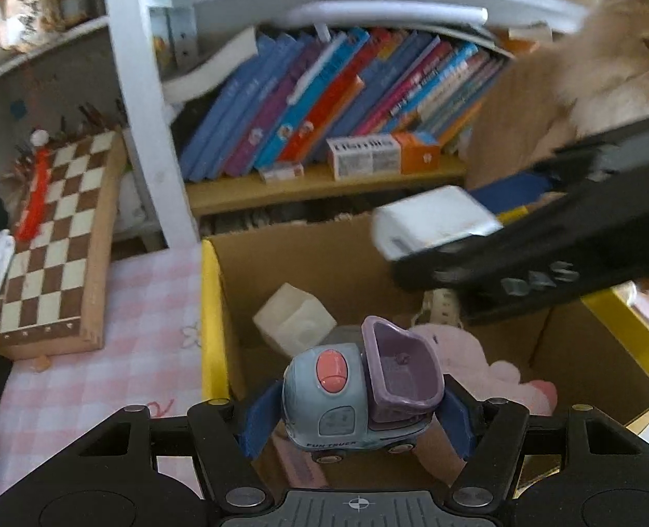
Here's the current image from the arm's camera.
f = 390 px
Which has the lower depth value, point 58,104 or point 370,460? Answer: Point 370,460
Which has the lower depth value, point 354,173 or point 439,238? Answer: Point 439,238
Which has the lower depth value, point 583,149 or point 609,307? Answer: Point 583,149
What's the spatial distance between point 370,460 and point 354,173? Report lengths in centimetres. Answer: 35.1 cm
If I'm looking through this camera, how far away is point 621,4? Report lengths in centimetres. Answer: 17.1 cm
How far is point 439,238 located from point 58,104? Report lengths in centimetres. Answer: 75.5 cm
